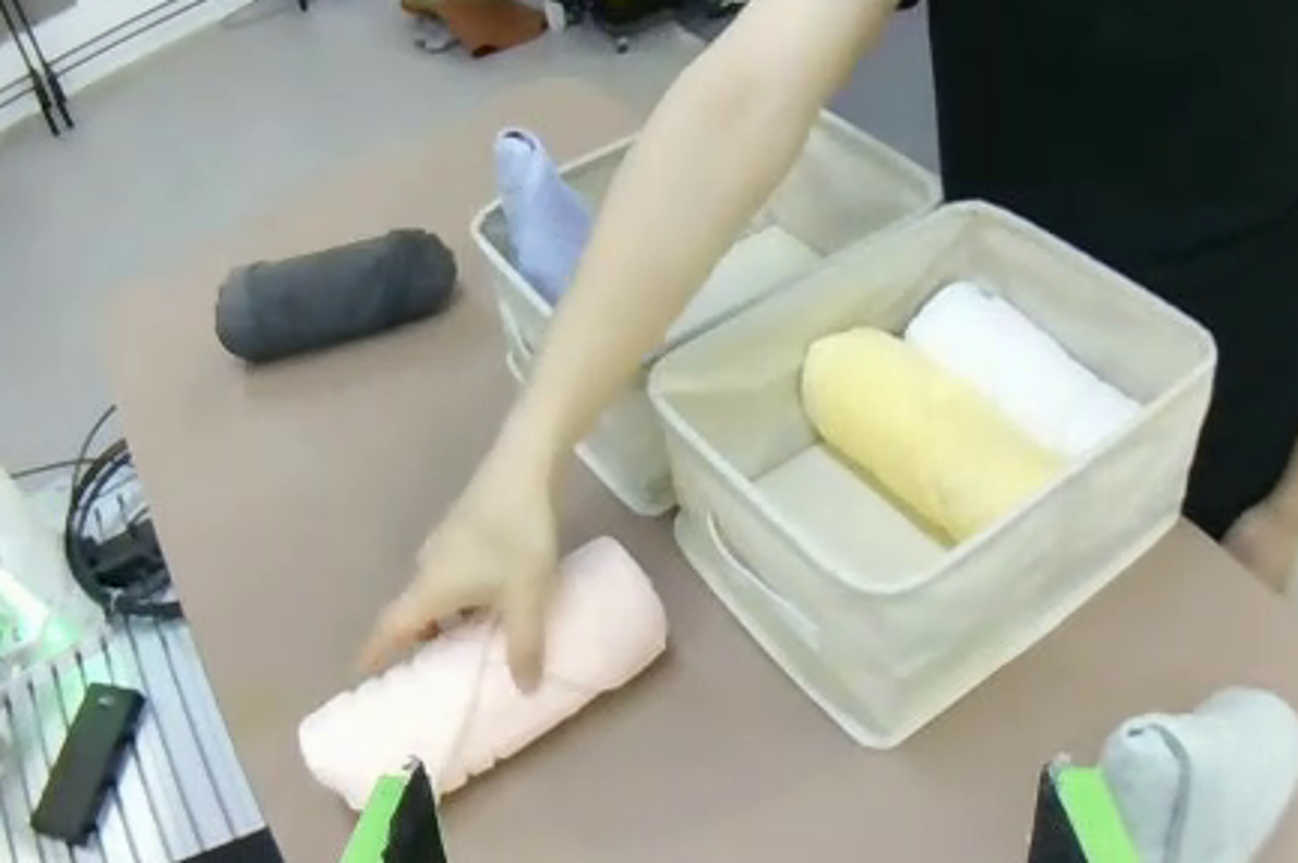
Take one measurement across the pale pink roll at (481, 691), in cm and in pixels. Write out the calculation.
Physical size ≈ 21.6 cm
Opposite edges: (327, 786), (651, 587)
Size in pixels = √((651 − 327)² + (786 − 587)²) = 380 px
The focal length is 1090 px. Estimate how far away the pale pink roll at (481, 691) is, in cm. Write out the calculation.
Depth = focal length × physical size ÷ size in pixels = 1090 × 21.6 ÷ 380 = 62.0 cm
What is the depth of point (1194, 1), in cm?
52.6
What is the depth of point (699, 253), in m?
0.592
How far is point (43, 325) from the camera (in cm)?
251.9
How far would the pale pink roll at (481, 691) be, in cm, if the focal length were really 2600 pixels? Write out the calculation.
Depth = focal length × physical size ÷ size in pixels = 2600 × 21.6 ÷ 380 = 147.8 cm
